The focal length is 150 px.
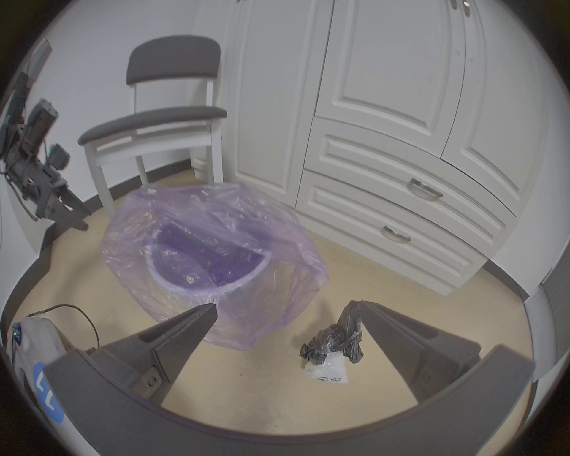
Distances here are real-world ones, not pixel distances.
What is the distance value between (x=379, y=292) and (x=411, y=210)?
30.0cm

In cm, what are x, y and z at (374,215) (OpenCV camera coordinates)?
(30.8, -4.5, 48.6)

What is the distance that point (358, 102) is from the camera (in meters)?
0.337

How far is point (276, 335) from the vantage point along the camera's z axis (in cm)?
34.1

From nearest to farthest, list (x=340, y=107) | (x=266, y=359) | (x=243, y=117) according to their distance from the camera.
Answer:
1. (x=266, y=359)
2. (x=340, y=107)
3. (x=243, y=117)

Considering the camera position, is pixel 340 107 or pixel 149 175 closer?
pixel 340 107

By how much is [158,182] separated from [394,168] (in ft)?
4.359

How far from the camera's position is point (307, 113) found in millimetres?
424

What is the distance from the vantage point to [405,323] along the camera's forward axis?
5.3 centimetres

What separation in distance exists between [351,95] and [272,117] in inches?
11.19

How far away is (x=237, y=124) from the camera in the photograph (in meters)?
0.573

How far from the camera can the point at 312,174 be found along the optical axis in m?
0.530

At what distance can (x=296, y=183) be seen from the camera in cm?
58.4

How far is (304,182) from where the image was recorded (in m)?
0.565

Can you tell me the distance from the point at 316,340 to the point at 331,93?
2.101 ft

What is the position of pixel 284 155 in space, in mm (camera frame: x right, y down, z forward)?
(-3, -275, 548)

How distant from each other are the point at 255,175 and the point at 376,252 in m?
0.615

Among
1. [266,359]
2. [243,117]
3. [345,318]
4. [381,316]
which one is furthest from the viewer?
[243,117]

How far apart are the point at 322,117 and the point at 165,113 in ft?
1.399

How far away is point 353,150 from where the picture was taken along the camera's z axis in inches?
16.27

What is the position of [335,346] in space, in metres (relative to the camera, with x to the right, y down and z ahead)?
(0.095, 0.224, 0.240)

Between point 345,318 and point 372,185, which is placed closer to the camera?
point 345,318

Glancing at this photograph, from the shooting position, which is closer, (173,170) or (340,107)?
(340,107)
